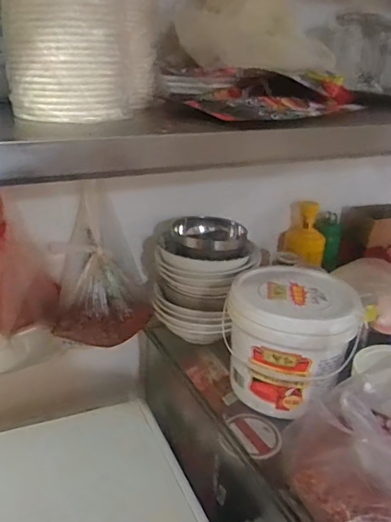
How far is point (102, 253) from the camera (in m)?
0.802
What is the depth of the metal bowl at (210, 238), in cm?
87.6
